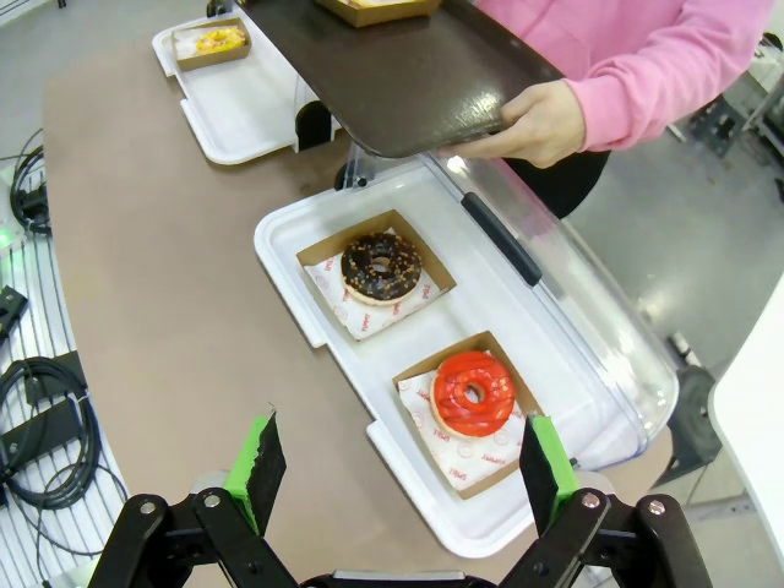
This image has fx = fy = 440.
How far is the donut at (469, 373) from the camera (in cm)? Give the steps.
True span ≈ 9.1 cm
Opposite edges: (430, 394), (515, 394)
Span in the image = 515 - 430 = 85 px
Distance = focal length × true span / span in the image = 440 × 9.1 / 85 = 47.1 cm
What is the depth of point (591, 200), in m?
1.99
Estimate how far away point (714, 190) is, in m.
2.33
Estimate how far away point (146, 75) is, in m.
0.66
